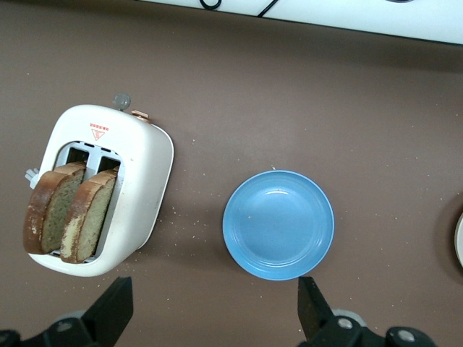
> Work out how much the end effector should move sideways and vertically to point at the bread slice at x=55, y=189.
left 18.1 cm and up 3.6 cm
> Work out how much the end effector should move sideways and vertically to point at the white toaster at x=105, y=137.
left 15.1 cm and up 9.4 cm
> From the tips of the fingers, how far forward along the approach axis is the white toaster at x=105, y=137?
~19.4 cm
